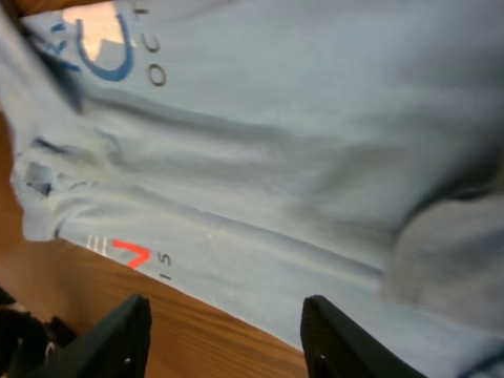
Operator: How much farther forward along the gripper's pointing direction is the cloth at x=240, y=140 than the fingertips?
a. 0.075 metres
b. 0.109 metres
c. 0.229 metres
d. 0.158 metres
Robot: b.
